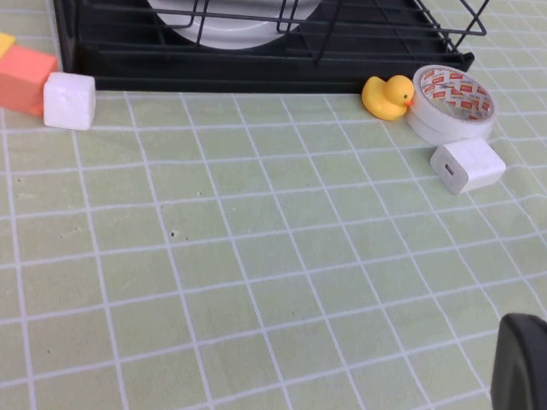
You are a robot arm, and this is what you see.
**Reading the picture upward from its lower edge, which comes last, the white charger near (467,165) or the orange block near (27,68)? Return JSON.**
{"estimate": "the orange block"}

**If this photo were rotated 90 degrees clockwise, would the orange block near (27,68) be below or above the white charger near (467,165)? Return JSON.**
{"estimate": "above"}

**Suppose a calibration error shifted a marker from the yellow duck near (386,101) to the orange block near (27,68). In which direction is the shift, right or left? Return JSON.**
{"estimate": "left"}

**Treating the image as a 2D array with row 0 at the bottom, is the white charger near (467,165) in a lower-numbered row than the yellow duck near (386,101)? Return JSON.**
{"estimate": "yes"}

